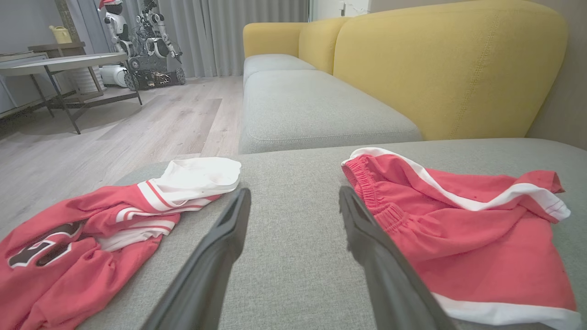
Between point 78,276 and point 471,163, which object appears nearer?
point 78,276

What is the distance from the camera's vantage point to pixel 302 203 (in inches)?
12.13

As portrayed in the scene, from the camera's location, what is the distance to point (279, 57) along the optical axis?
2.137m

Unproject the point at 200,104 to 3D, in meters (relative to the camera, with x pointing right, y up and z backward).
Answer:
(-0.881, 0.666, -2.104)

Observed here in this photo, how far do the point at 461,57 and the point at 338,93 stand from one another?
1.385 ft

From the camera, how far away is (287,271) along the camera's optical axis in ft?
0.743

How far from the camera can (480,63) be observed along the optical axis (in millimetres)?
550

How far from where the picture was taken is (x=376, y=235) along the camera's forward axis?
75 mm

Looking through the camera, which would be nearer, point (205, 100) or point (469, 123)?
point (469, 123)

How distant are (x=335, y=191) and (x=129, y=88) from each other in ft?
10.606

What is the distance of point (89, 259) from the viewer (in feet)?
0.688

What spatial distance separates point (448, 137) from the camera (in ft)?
2.190

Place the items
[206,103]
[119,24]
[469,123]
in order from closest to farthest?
[469,123]
[206,103]
[119,24]

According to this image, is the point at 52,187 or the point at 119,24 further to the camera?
the point at 119,24

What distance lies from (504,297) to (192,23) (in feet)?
13.006

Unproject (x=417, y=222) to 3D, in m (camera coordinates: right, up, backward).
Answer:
(0.120, -0.046, -0.216)

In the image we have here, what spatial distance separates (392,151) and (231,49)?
357.2 centimetres

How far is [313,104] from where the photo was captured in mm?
758

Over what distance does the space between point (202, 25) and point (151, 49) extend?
2.661 feet

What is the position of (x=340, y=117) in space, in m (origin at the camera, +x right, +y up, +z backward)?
(0.142, 0.178, -0.687)

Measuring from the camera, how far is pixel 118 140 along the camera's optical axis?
1.410 m

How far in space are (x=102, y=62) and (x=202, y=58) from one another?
2022 millimetres

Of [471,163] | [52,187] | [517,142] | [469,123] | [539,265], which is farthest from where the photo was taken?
[52,187]
